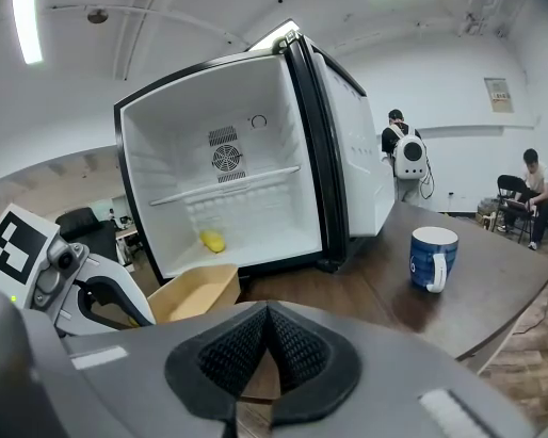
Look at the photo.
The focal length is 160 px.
What distance separates the spot at pixel (x=266, y=98) from the camera? Say it as you would aloud. forty-one centimetres
What's the camera depth reading for the spot at pixel (x=148, y=229)? Say it as you would aloud. thirty-two centimetres
How far from the camera would you say the spot at pixel (x=329, y=270) is? Say it as you would aloud. thirty-three centimetres
Camera distance of the spot at pixel (x=356, y=195)? Say it as you would aloud. twenty-eight centimetres
